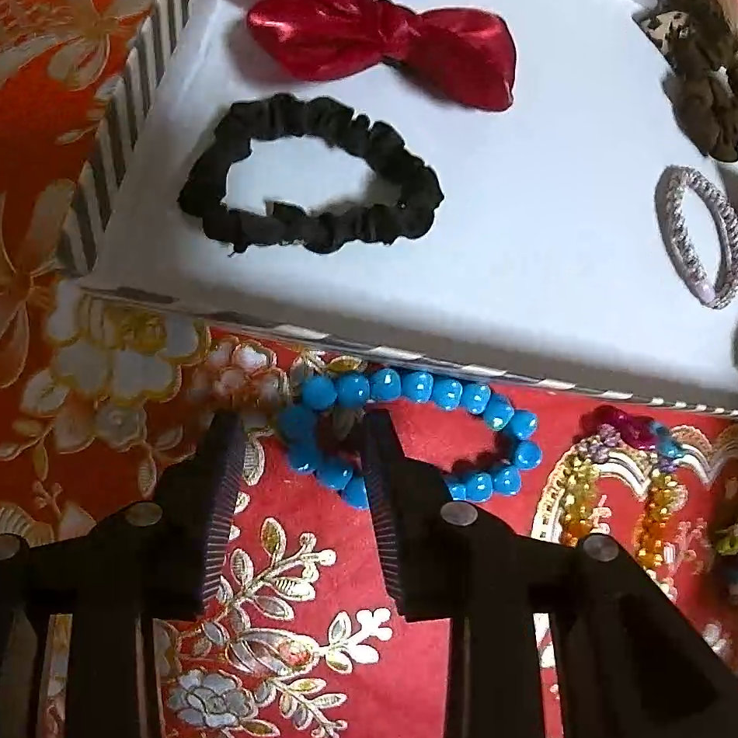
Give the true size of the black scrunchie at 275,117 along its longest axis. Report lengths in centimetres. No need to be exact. 7 centimeters
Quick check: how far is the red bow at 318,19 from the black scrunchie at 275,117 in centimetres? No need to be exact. 4 centimeters
